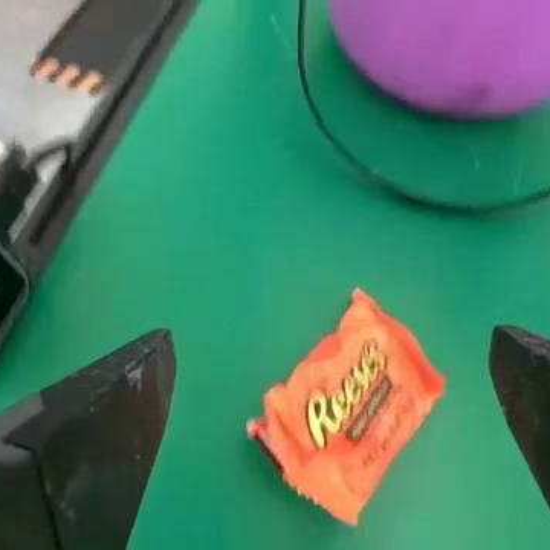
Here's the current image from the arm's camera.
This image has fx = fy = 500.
Query: Does the orange packet at (350,405) have a width larger than 0.09 m?
(A) No
(B) Yes
Result: A
Query: Find the depth of the orange packet at (350,405).
(A) 0.272 m
(B) 0.179 m
Result: B
Query: From the camera, how far is the purple bucket?
(A) 0.221 m
(B) 0.047 m
(C) 0.132 m
(D) 0.079 m
Result: A
